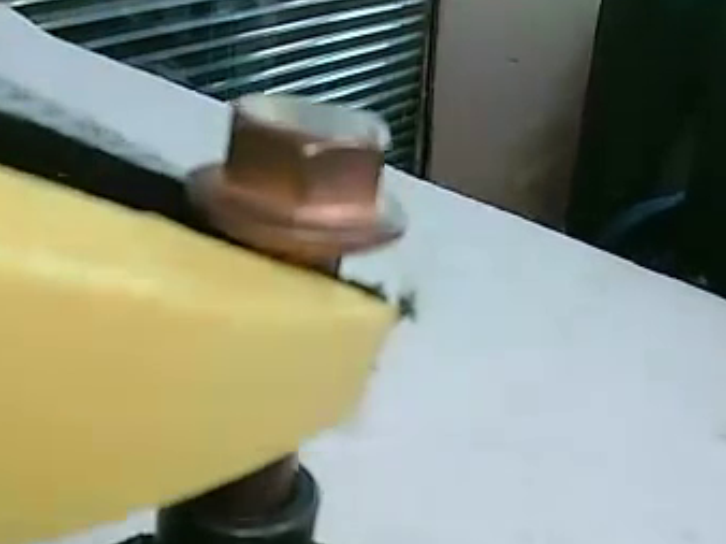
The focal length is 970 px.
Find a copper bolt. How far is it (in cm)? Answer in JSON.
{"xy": [295, 192], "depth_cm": 9.8}
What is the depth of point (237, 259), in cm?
9.5
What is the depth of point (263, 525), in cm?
11.4
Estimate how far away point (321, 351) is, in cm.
10.0
